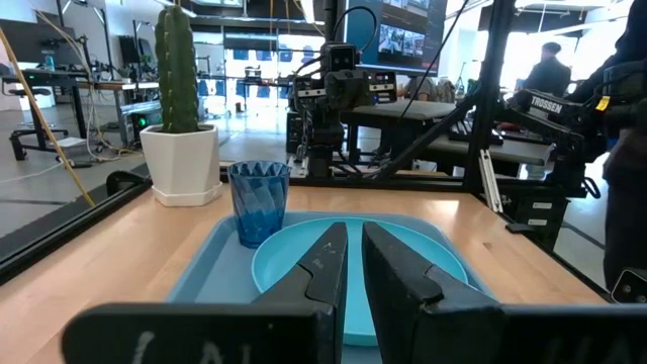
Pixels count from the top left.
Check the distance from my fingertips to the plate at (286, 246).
Roughly 34 cm.
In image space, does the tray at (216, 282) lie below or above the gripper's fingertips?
Below.
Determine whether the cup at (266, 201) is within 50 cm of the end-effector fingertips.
Yes
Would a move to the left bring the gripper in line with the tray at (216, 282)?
Yes
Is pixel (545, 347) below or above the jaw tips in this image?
Below.
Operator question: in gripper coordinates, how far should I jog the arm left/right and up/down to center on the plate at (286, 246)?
6 cm left; 17 cm down.
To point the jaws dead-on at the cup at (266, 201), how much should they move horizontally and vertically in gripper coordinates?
9 cm left; 11 cm down.
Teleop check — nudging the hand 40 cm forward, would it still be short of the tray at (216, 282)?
No
